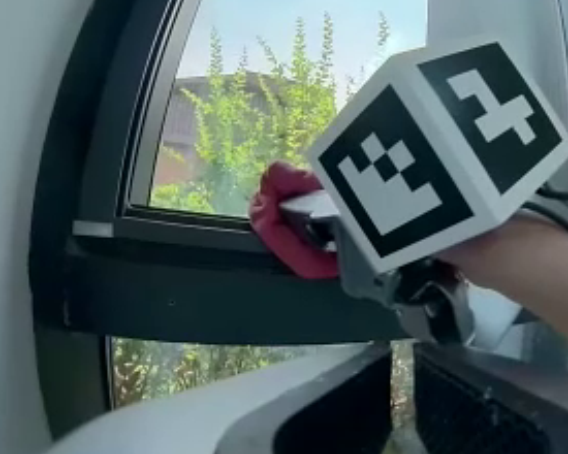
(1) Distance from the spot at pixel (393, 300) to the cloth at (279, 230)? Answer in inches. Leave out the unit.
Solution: 4.6
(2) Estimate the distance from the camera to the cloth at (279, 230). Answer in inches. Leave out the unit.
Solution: 9.4
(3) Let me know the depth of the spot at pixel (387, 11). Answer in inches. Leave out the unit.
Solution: 14.3
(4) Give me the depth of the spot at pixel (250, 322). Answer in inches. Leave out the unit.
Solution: 10.2
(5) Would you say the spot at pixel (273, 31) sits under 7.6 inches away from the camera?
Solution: no
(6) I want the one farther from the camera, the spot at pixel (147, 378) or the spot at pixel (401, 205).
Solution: spot at pixel (147, 378)
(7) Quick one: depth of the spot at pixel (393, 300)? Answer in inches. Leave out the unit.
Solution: 5.5
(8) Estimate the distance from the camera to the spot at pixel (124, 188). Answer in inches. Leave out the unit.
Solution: 9.8
